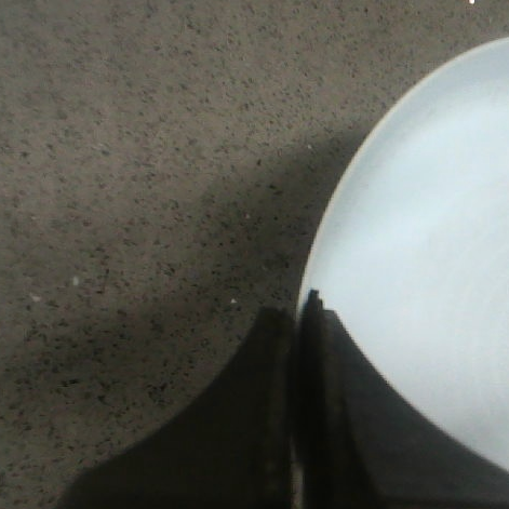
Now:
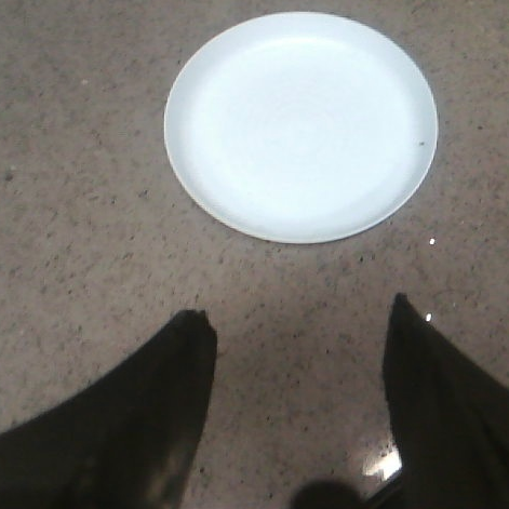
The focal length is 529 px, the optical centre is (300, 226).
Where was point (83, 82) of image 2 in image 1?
[102, 155]
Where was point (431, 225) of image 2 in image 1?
out of view
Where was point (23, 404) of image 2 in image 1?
out of view
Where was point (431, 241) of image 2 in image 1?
out of view
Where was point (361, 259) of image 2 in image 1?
out of view
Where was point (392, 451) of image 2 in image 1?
out of view
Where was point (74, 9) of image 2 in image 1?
[112, 19]
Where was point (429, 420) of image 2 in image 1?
on the gripper
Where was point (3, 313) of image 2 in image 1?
out of view
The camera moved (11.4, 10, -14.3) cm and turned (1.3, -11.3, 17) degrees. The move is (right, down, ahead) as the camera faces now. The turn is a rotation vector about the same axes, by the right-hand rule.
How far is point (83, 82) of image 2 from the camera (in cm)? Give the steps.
Match in image 1: (102, 155)
Lens distortion: small
Corrected for the turn = (102, 155) rotated by (-1.3, 11.3, -17) degrees = (203, 213)
Parallax in y = 213 - 82 = 131 px
Pixels from centre = 213 - 226 = -13 px
Depth = (focal length * move down - pixels from centre * move ahead) / parallax = (529 * 10 - (-13) * (-14.3)) / 131 = (5290 - 185.9) / 131 = 5104.1 / 131 = 39.0 cm
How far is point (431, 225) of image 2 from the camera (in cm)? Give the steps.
Match in image 1: out of view, so can't triangulate
Estimated depth ~ 34.6 cm
